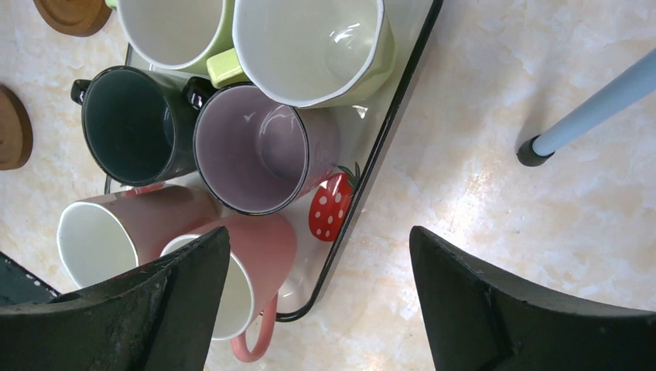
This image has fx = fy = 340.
Operator: Length of the straight line joining the dark green mug at pixel <127, 123> and the pale blue stand leg at pixel <596, 107>?
1. 12.9 in
2. 79.2 in
3. 23.6 in
4. 43.3 in
Robot: 1.
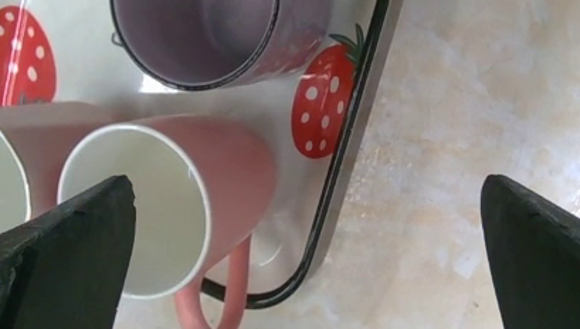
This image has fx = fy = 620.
Operator: Length of the straight line joining the point at <214, 14> and the point at <416, 229>?
1. 10.0 in
2. 6.7 in
Robot: 2.
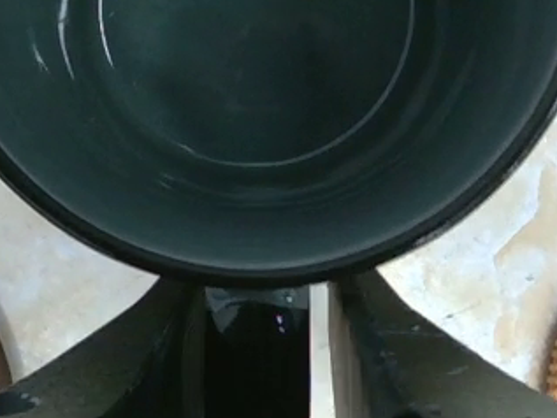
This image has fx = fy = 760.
Operator: Length of the straight line joining the point at <48, 230> and the dark green cup at pixel <252, 6>?
1. 1.7 in
2. 3.5 in
Robot: 2.
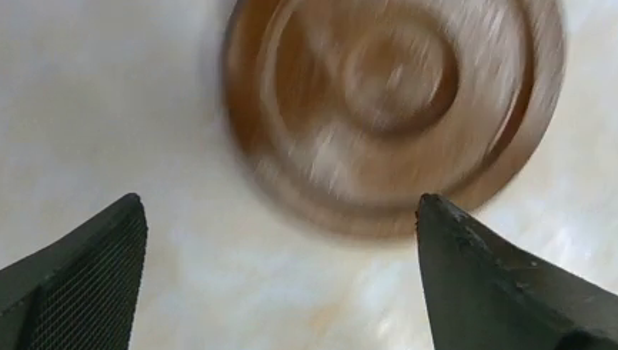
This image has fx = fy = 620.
Operator: Length of the straight line joining the point at <226, 222> and the blurred ringed coaster at pixel <394, 62>?
1. 2.9 in
2. 4.4 in
Robot: 1.
